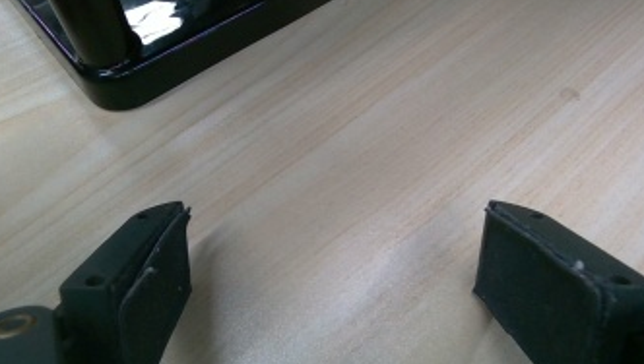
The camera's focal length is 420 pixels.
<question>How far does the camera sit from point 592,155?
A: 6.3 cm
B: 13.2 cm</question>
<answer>B</answer>
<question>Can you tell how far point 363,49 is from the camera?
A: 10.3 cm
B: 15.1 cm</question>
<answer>B</answer>
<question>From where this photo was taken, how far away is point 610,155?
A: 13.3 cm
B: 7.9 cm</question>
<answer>A</answer>
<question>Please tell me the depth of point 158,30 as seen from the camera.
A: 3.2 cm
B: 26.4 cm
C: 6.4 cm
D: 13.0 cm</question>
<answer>D</answer>
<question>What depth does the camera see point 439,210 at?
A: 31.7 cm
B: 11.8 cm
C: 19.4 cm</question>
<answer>B</answer>
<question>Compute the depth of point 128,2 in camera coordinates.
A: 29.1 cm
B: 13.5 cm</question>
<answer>B</answer>
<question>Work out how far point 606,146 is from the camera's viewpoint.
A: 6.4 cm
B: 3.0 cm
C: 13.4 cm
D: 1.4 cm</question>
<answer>C</answer>
